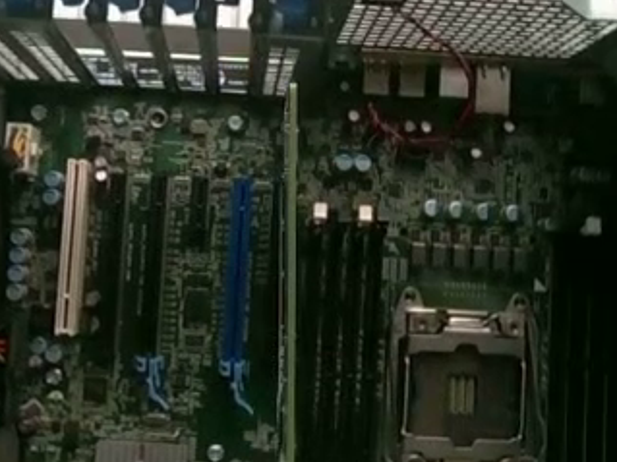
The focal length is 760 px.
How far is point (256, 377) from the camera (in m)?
0.380
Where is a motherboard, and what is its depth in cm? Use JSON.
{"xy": [204, 346], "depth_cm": 38.1}
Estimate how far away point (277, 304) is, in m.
0.382
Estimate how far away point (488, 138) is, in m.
0.392
